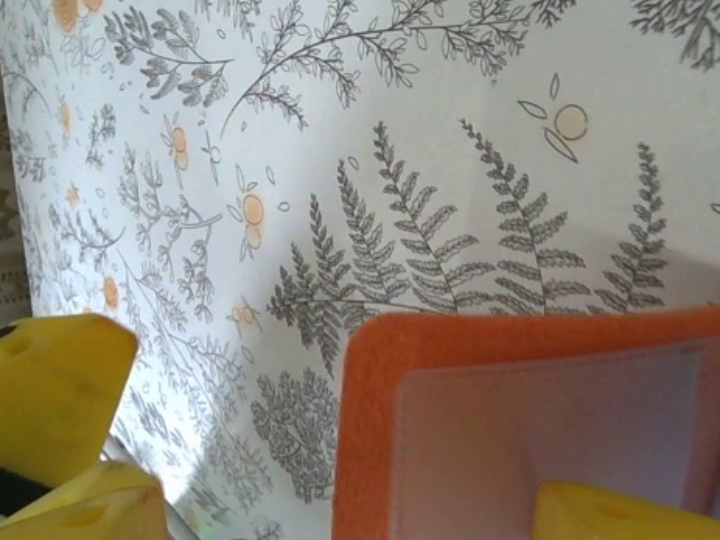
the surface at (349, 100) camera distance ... 0.176 m.
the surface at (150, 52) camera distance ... 0.258 m.
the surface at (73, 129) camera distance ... 0.342 m.
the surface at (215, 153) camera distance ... 0.234 m.
